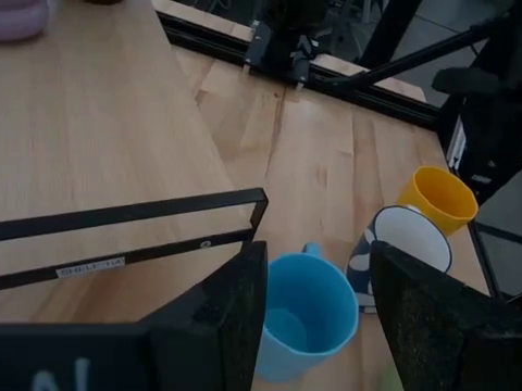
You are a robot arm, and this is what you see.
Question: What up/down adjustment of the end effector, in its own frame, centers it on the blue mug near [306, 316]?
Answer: Down: 6.9 inches

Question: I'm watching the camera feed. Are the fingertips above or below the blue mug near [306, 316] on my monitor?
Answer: Above

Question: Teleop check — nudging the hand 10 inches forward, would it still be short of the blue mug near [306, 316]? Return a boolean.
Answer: False

